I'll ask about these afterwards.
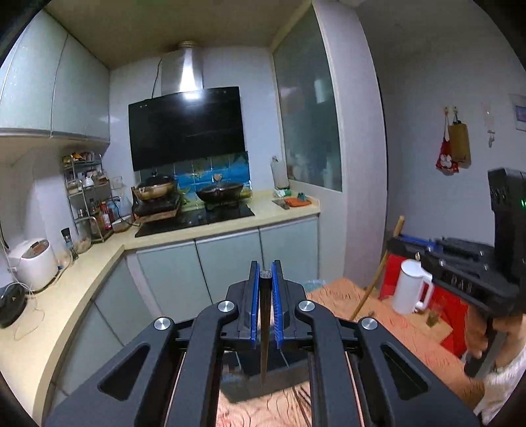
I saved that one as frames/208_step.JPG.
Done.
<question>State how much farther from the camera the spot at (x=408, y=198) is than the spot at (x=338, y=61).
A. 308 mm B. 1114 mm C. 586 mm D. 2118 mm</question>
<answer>B</answer>
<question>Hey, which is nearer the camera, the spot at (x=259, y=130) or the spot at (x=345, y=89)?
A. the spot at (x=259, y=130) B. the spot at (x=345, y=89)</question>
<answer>B</answer>
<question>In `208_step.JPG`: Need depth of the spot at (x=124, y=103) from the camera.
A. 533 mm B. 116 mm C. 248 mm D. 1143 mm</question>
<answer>D</answer>
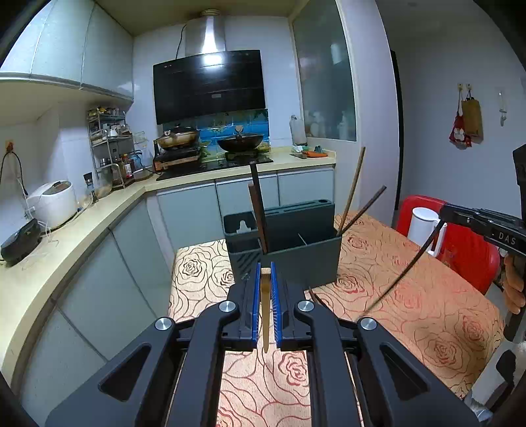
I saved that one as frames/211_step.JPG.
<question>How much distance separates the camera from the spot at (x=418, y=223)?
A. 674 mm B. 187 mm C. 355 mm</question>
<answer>A</answer>
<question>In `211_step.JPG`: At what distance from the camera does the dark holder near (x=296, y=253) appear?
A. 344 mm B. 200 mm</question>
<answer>A</answer>
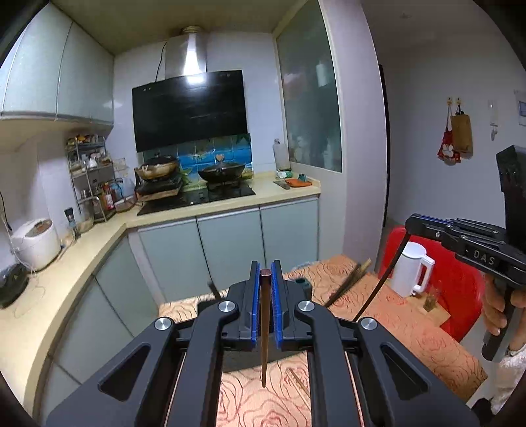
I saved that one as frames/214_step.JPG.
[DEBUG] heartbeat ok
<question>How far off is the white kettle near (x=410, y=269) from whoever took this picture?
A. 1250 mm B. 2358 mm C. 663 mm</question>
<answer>C</answer>
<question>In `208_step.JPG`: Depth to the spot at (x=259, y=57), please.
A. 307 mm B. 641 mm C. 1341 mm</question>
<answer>C</answer>
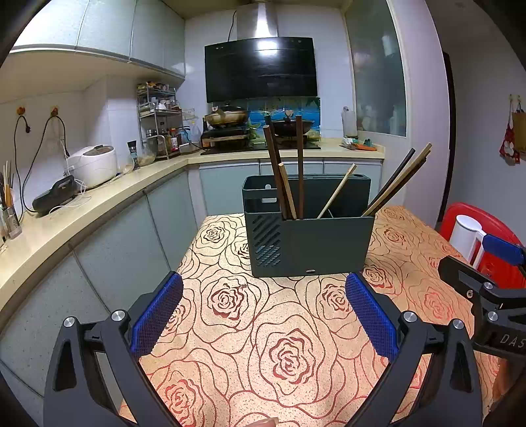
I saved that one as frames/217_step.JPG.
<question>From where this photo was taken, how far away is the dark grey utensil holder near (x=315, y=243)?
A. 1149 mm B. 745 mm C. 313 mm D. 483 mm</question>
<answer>C</answer>
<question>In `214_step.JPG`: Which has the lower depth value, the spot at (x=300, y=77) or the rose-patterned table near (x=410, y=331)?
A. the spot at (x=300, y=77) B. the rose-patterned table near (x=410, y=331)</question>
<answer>B</answer>
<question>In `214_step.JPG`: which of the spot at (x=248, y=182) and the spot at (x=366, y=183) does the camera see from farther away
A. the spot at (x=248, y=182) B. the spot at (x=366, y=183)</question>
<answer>A</answer>
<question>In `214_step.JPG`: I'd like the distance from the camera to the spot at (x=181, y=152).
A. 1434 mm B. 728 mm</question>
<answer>A</answer>
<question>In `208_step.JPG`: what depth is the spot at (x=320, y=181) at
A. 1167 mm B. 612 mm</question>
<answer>A</answer>
